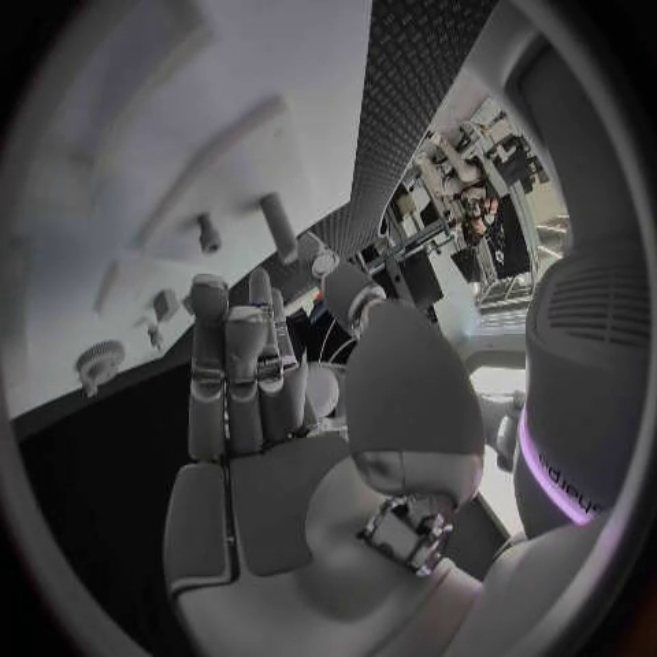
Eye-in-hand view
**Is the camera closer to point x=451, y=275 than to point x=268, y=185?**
nope

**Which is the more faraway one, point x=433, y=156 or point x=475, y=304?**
point x=475, y=304

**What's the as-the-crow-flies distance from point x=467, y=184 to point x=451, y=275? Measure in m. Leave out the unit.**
1.46

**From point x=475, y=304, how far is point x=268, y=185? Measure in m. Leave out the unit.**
4.04

